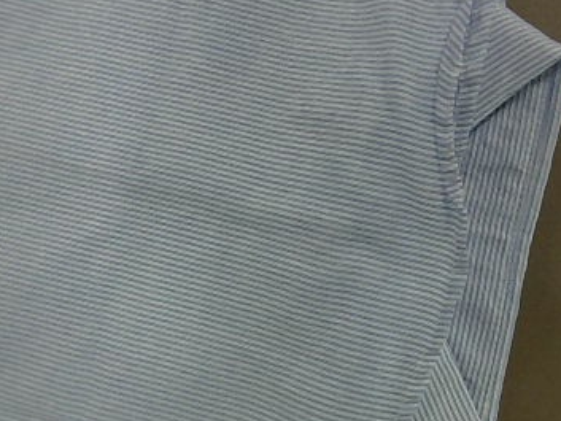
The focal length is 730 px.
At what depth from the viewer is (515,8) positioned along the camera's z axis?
309 millimetres

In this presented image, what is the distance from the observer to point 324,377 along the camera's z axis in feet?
0.97

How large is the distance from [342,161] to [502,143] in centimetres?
6.7

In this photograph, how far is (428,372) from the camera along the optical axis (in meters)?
0.29

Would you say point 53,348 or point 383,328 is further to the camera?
point 53,348

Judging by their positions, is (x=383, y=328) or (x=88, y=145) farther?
(x=88, y=145)

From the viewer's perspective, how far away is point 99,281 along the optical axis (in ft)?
1.03

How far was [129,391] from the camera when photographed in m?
0.31

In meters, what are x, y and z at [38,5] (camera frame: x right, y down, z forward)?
(-0.102, -0.087, 0.332)

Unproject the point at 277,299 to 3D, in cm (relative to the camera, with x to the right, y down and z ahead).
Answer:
(-0.1, 3.6, 29.9)

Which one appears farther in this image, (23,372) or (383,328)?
(23,372)

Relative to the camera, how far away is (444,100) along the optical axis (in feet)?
0.96

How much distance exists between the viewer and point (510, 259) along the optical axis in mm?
294

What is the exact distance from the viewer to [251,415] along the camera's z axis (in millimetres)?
298

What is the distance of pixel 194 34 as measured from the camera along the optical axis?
31.6 cm

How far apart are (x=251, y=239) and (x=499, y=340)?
109mm

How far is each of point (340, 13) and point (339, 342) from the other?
0.442 feet

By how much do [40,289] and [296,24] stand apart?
153 mm

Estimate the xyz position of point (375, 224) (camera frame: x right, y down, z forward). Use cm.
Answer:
(3.9, 0.6, 29.9)

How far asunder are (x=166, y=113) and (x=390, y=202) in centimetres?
10.0

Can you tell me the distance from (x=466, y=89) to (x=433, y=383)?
12.0 cm
